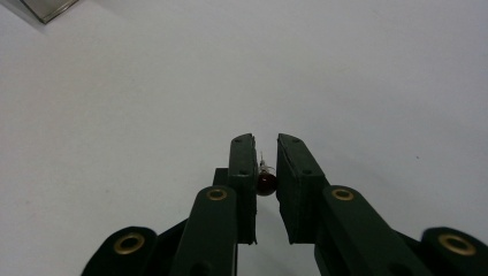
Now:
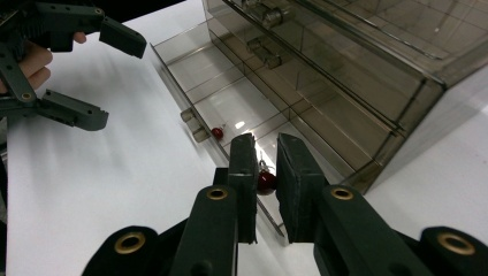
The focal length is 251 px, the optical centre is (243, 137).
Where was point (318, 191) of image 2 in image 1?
on the gripper
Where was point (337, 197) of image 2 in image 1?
on the gripper
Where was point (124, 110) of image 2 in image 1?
out of view
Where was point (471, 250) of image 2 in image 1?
on the gripper
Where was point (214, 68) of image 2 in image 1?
out of view
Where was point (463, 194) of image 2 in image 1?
out of view
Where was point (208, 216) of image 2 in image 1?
on the gripper
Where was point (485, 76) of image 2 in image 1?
out of view
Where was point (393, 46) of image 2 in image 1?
out of view
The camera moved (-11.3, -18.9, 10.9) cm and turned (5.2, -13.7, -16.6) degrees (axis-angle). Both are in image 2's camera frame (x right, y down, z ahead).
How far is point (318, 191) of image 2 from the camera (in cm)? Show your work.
In image 1: it moves with the camera, so can't triangulate
Estimated depth: about 7.4 cm
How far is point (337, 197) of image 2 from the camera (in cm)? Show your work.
In image 1: it moves with the camera, so can't triangulate
Estimated depth: about 6.8 cm
